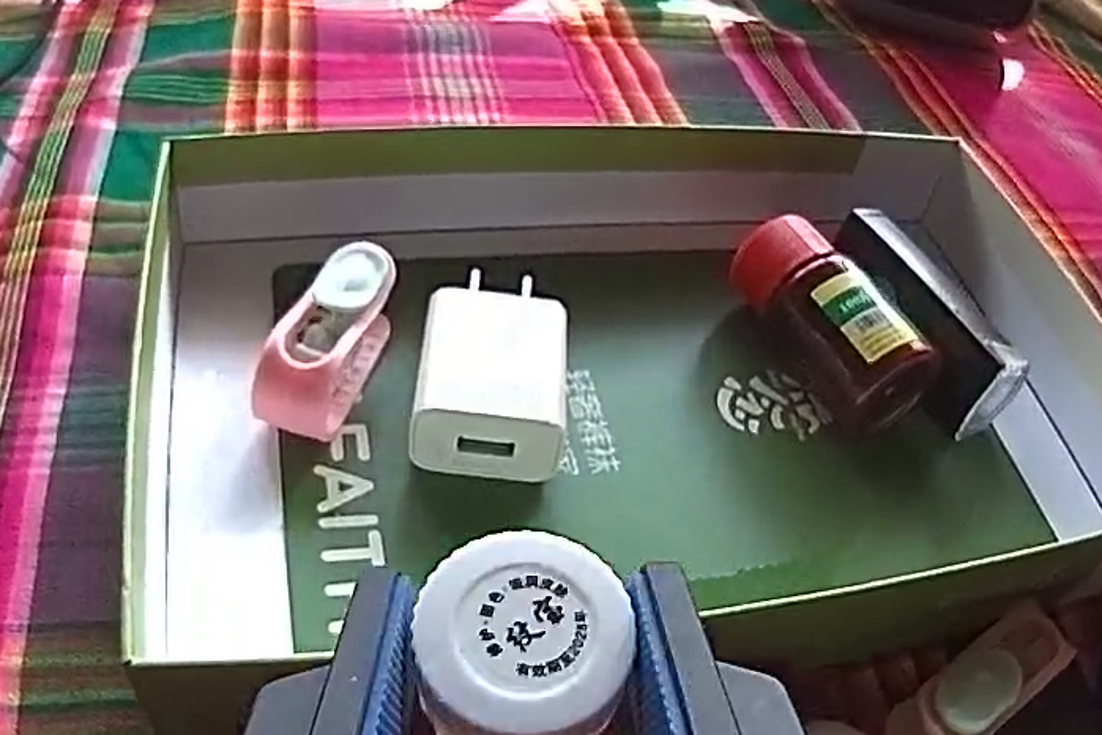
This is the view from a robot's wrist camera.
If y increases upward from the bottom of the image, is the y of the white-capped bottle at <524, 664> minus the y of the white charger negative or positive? negative
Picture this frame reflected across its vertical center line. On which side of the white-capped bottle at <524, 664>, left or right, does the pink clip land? right
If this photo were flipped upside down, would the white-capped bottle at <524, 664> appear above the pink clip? yes
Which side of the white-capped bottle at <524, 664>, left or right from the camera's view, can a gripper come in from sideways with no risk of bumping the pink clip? right
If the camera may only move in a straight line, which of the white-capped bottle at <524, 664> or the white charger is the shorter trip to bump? the white-capped bottle
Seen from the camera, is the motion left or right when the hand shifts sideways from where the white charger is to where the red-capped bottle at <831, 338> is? right
